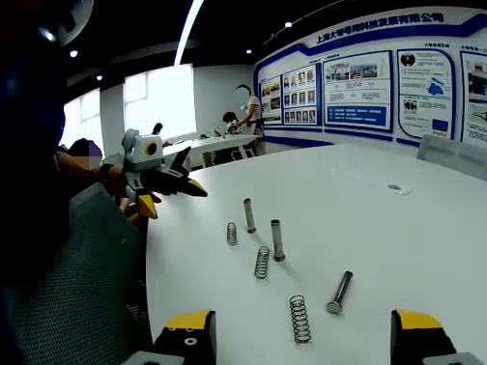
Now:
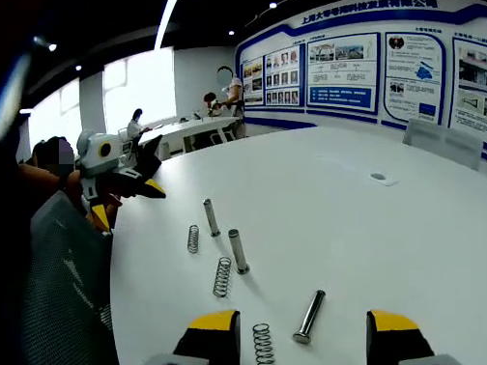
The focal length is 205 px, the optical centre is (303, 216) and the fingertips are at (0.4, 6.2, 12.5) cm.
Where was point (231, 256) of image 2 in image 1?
[270, 245]
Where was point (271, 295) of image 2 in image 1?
[304, 276]
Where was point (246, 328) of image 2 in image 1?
[284, 302]
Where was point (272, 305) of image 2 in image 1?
[305, 284]
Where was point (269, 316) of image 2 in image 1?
[303, 292]
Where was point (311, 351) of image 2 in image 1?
[342, 320]
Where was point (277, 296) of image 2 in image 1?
[311, 277]
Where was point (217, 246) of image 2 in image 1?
[255, 240]
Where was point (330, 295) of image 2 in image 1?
[355, 276]
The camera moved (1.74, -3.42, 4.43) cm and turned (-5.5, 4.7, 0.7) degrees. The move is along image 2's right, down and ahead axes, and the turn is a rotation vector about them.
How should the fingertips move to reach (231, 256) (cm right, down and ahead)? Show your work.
In image 1: (270, 245)
Lens distortion: small
Without the rotation = (270, 245) rotated by (5.5, -4.7, -0.7) degrees = (253, 226)
Parallax in y = 226 - 256 = -30 px
Pixels from centre = 226 - 216 = 10 px
Depth = (focal length * move down - pixels from centre * move ahead) / parallax = (205 * (-3.42) - 10 * 4.43) / (-30) = (-701.1 - 44.3) / (-30) = -745.4 / (-30) = 24.8 cm
Right of the camera ≈ -9.3 cm
Down from the camera ≈ 5.1 cm
From the fingertips = (right, down, depth) - fingertips = (-9.3, 5.1, 24.8) - (0.4, 6.2, 12.5) = (-9.7, -1.1, 12.3) cm
If I closed now, would that point be between the fingertips? no
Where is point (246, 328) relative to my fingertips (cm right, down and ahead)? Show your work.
In image 1: (284, 302)
Lens distortion: too large to triangulate
Depth by eye ≈ 17.0 cm
Right of the camera ≈ -5.5 cm
Down from the camera ≈ 10.8 cm
From the fingertips = (right, down, depth) - fingertips = (-5.5, 10.8, 17.0) - (0.4, 6.2, 12.5) = (-5.9, 4.6, 4.5) cm
If I closed now, would that point be between the fingertips? no
